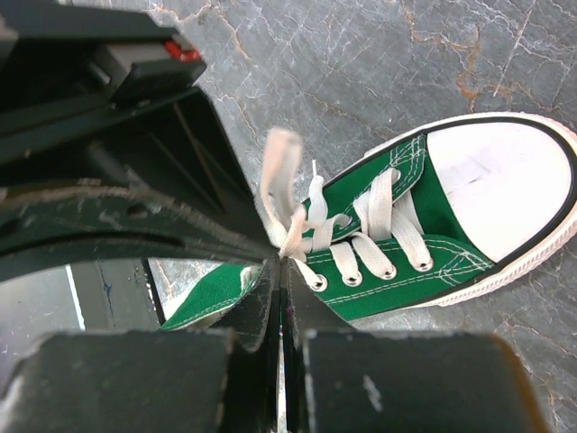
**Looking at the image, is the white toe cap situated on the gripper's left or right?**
right

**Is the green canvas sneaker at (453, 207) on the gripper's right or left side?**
right

